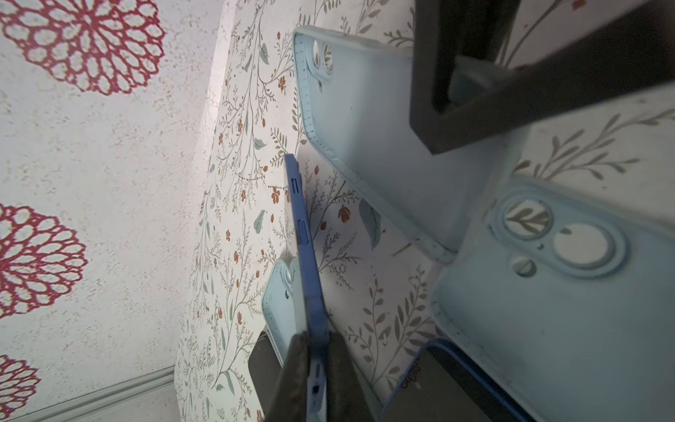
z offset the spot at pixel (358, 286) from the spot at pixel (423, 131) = 9.3 centimetres
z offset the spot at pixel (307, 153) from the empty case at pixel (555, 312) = 11.3 centimetres
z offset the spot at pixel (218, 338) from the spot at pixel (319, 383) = 28.1 centimetres
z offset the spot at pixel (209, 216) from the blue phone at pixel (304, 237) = 29.3 centimetres
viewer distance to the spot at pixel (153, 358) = 59.9 centimetres
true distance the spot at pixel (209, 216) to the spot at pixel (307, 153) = 28.2 centimetres
